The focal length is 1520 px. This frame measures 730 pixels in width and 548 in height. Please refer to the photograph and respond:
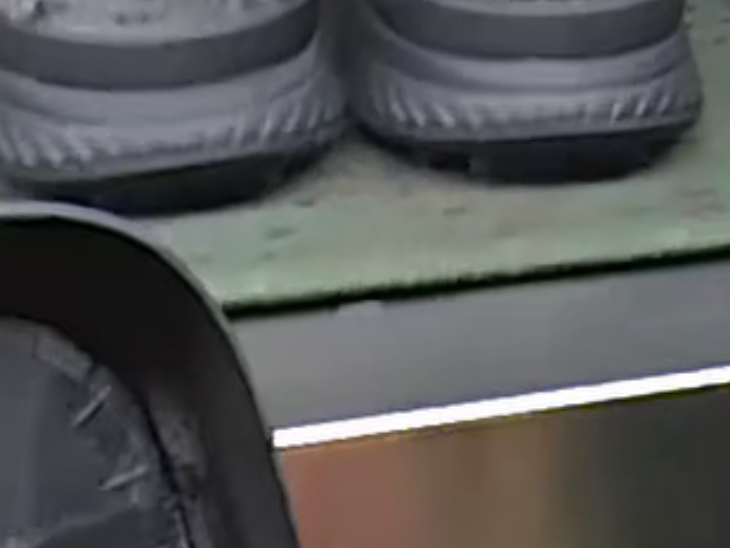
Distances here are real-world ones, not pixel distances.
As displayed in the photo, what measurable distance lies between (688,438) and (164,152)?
44.5 centimetres

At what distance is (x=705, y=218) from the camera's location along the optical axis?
14.18 inches

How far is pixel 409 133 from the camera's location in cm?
36.4

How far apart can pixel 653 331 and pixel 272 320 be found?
7.9 cm

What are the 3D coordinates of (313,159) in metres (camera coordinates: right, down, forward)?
(-0.013, -0.028, 0.383)

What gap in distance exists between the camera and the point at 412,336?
0.315 metres

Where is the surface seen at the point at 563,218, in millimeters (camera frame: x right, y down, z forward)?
(47, -13, 361)

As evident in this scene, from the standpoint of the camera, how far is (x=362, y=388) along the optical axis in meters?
0.300

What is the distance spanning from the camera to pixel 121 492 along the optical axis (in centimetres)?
23.3

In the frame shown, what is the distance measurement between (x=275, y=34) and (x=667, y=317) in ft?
0.372

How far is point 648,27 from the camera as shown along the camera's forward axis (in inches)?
14.00

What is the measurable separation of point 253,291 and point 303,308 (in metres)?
0.013

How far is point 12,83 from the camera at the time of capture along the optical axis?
357mm

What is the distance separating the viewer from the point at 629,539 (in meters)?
0.741

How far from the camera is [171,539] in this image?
0.774 feet

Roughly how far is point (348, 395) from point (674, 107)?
0.120m

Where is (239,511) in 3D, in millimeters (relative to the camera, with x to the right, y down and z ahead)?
(-19, 37, 238)

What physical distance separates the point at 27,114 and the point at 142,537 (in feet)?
0.482
